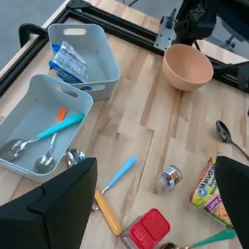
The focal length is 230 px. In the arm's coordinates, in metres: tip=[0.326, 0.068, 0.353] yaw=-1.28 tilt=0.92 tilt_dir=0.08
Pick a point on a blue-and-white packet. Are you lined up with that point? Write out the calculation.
Blue-and-white packet: pixel (69, 63)
Where the gripper would land if it went straight down: (92, 236)
Offset right in the picture ≈ -0.090 m
Offset up in the picture ≈ 0.337 m
Picture right, in the arm's axes = (cos(yaw), sin(yaw)) = (cos(-1.28), sin(-1.28)) = (0.287, -0.958)
Picture up, in the arm's axes = (-sin(yaw), cos(yaw)) = (0.958, 0.287)
Move = offset right × picture right + offset up × picture up = -0.090 × (0.287, -0.958) + 0.337 × (0.958, 0.287) = (0.297, 0.183) m
Goal = tip + move = (0.326, 0.068) + (0.297, 0.183) = (0.623, 0.251) m
Distance to move = √(0.297² + 0.183²) = 0.349 m
Lined up (within 0.02 m)? 0.349 ≥ 0.02, so no
